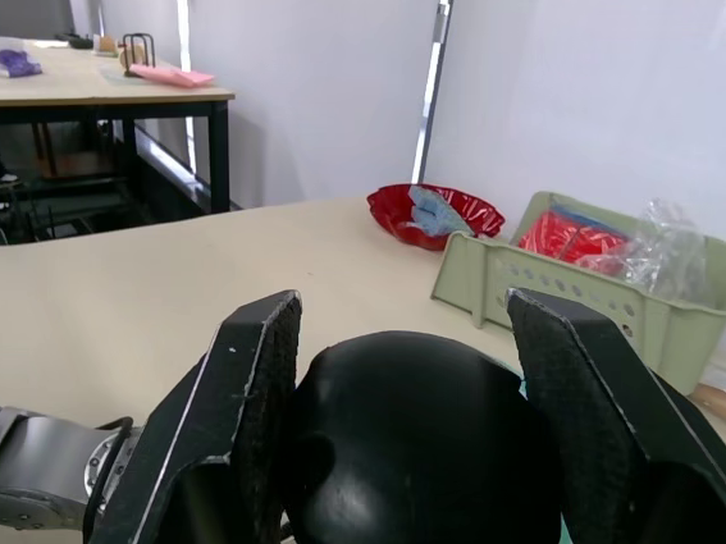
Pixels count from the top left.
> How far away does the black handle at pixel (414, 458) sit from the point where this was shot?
~6.7 centimetres.
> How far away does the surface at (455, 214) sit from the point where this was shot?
~84.0 centimetres.
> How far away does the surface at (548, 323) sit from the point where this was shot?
~7.9 centimetres.
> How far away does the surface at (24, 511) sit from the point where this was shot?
~27.5 centimetres.
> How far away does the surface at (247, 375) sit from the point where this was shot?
~6.5 centimetres.
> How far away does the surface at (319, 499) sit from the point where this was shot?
~6.8 centimetres.
